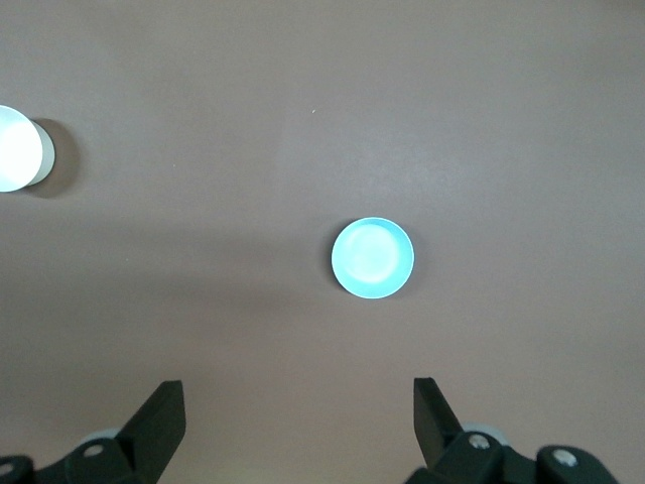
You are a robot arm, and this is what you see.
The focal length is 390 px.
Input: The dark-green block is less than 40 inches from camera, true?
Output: I don't see a dark-green block.
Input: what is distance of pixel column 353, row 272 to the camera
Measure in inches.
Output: The camera is 24.0 inches from pixel column 353, row 272.
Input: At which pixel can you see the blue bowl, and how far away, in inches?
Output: column 373, row 258, 23.9 inches
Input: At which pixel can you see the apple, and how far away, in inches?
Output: There isn't an apple in this view.
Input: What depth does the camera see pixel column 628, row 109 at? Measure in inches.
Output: 23.0 inches.
